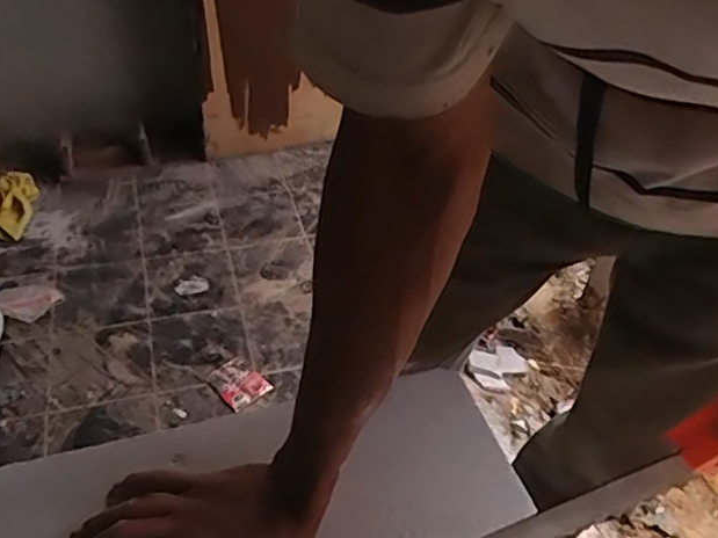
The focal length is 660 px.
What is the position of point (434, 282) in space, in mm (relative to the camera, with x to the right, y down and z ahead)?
(44, 8, 392)

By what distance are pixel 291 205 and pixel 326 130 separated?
351 mm

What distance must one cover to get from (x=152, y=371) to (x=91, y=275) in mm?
336

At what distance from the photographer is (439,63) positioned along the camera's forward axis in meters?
0.298

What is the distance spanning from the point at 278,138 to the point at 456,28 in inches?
65.71

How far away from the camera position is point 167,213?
1.673 meters

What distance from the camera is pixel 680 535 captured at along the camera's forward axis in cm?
130.3

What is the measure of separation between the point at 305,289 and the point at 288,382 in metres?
0.246

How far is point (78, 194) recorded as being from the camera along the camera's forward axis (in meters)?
1.695

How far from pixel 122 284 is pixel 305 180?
23.92 inches

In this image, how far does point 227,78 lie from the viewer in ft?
5.625

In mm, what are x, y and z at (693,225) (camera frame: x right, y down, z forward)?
(253, -33, 512)

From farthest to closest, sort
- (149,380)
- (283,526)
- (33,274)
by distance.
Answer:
(33,274)
(149,380)
(283,526)

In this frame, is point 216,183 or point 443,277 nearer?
point 443,277

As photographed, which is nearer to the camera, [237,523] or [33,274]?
[237,523]

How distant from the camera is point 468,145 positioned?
34.9cm

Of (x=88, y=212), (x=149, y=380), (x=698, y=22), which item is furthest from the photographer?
(x=88, y=212)

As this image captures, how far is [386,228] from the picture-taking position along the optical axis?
1.187ft

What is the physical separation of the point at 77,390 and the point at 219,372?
27.3cm

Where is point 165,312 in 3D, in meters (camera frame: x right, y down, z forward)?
(-0.423, 0.095, 1.419)

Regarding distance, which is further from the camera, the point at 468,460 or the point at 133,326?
the point at 133,326

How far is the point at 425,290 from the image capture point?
0.391 metres

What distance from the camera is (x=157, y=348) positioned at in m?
1.341
